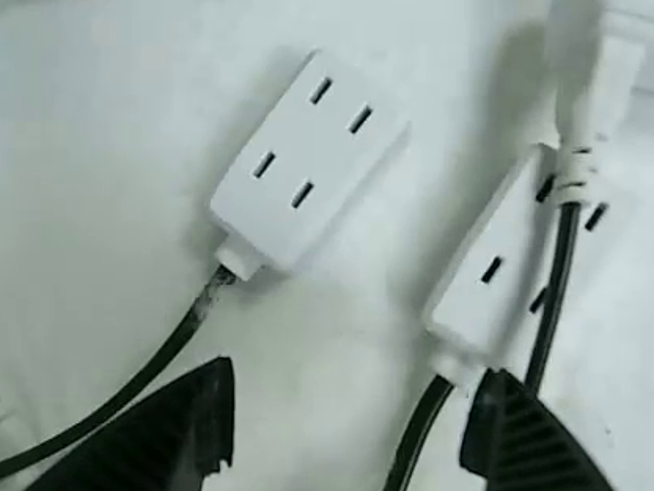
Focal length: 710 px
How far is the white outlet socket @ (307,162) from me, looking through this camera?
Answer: 0.174 meters
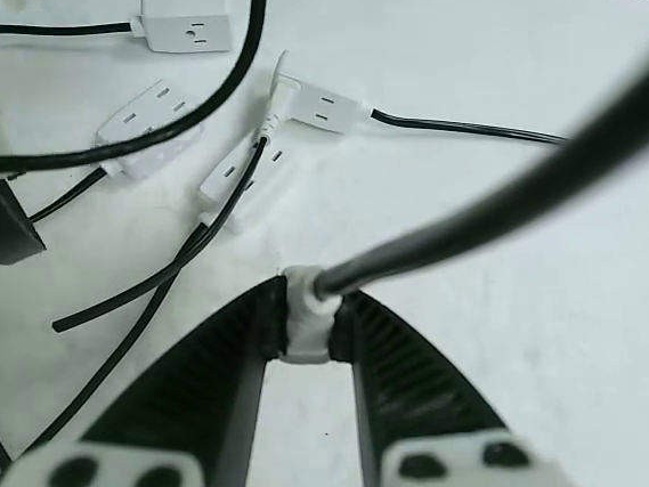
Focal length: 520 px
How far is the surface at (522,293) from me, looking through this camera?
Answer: 0.262 meters
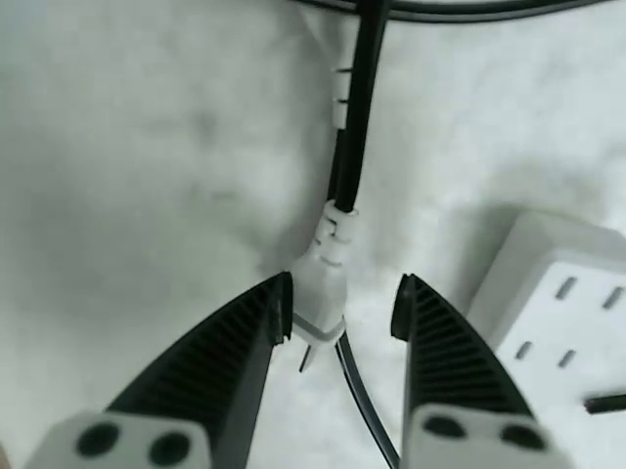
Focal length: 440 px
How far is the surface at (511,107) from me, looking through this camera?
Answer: 0.112 meters
